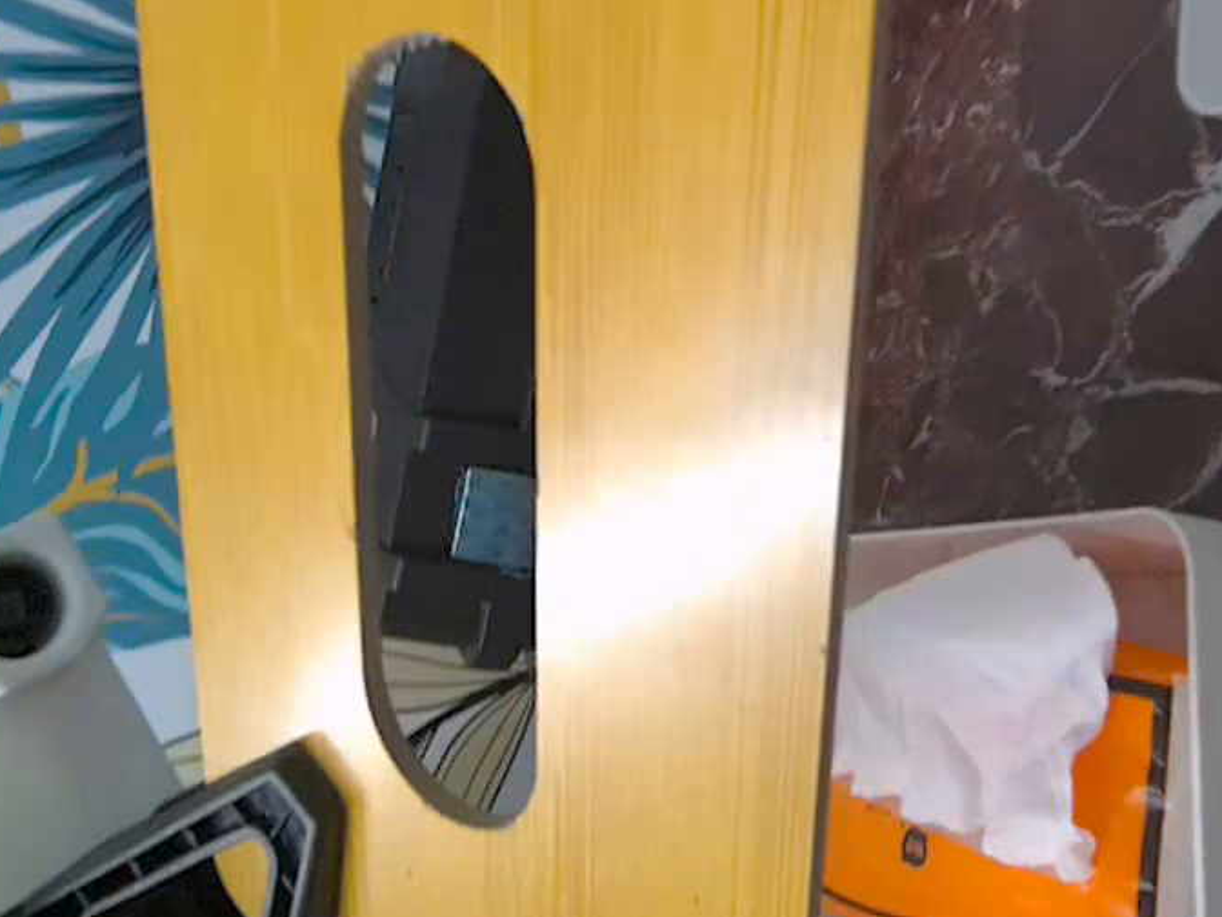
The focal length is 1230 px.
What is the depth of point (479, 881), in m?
0.190
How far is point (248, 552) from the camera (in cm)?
20.7
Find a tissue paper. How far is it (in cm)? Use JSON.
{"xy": [968, 699], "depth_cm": 32.7}
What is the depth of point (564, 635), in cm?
16.7
